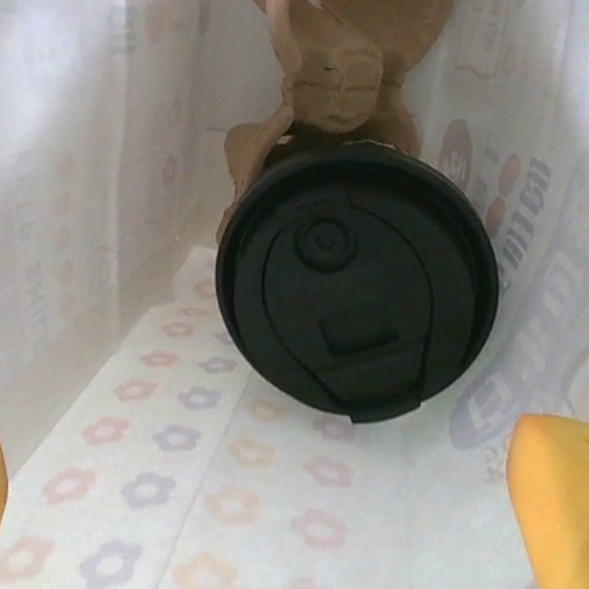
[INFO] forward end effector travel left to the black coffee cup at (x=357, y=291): 0.09 m
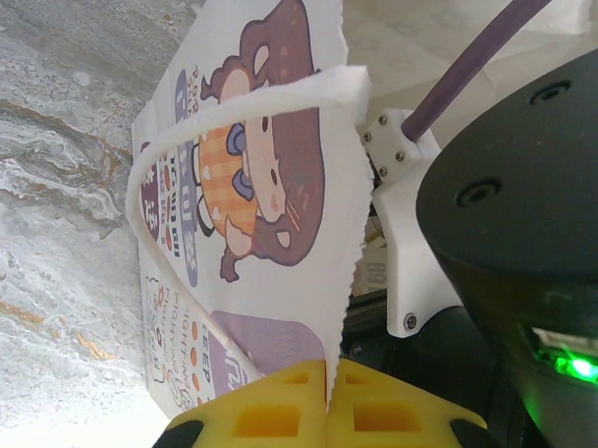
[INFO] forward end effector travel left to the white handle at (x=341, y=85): 0.01 m
